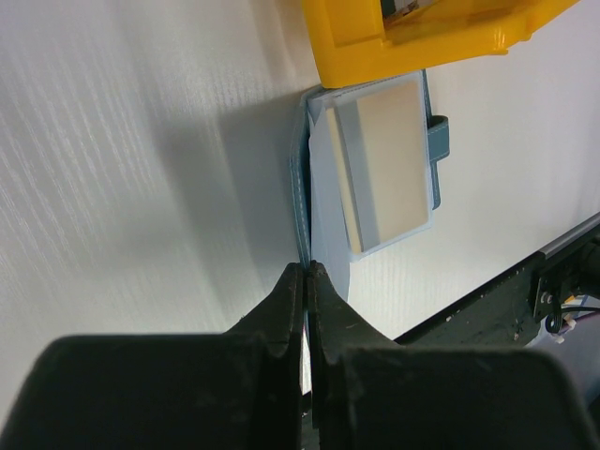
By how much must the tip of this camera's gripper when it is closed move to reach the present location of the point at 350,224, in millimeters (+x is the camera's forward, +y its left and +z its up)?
(45, -23, 20)

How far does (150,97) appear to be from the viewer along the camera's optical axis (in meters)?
0.142

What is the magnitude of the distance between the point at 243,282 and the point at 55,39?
0.127 metres

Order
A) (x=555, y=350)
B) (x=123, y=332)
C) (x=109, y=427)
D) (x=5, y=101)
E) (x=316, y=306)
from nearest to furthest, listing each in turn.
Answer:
(x=109, y=427)
(x=316, y=306)
(x=5, y=101)
(x=123, y=332)
(x=555, y=350)

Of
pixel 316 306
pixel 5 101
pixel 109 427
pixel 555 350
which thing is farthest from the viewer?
pixel 555 350

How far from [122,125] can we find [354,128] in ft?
0.328

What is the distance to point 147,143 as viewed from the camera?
0.481 feet

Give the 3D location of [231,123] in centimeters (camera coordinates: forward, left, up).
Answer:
(16.2, 3.3, 4.5)

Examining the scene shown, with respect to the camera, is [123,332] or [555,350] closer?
[123,332]

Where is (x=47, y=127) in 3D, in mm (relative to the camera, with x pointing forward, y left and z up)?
(128, 91, 34)

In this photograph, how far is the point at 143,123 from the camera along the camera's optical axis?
143 mm

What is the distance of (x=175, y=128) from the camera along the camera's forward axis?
15.1 cm

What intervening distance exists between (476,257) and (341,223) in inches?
6.96

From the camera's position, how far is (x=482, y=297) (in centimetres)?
33.2

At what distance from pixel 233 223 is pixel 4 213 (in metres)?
0.088

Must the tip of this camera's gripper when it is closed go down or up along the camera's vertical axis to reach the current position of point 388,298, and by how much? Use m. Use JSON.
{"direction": "down", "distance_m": 0.033}

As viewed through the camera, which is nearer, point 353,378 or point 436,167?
point 353,378

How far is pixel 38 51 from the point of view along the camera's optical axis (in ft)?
0.393

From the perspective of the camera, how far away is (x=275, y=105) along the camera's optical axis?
0.559ft

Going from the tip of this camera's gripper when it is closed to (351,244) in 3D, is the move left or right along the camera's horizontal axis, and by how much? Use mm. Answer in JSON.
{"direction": "right", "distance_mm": 24}

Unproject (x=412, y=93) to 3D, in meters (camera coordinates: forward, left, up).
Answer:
(0.177, -0.052, 0.064)

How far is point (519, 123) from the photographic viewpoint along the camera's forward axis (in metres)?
0.281

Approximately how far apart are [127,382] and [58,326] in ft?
0.490

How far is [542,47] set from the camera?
0.869 feet

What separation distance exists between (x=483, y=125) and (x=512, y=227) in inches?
4.61

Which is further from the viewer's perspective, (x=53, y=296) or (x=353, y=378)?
(x=53, y=296)

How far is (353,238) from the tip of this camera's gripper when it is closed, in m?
0.057
